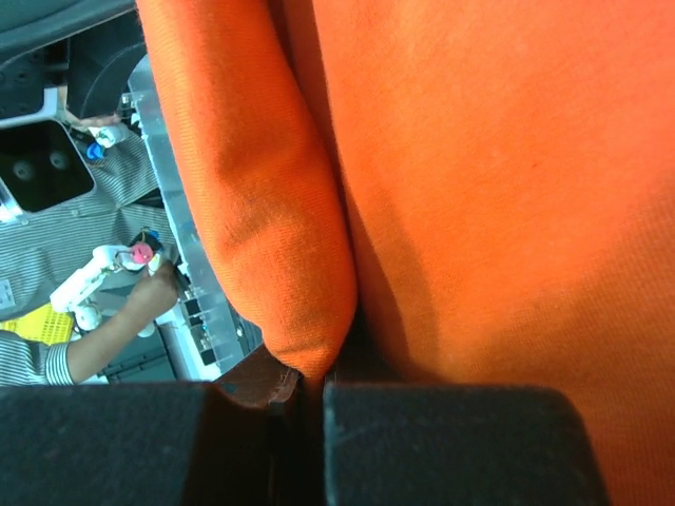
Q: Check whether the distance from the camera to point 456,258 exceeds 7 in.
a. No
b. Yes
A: a
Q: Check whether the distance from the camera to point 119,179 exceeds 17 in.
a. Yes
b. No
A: a
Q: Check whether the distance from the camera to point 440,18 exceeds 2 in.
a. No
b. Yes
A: b
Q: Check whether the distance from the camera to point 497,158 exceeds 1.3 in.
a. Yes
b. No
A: a
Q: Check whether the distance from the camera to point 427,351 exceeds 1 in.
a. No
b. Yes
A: b
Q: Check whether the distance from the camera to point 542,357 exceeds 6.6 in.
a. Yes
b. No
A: b
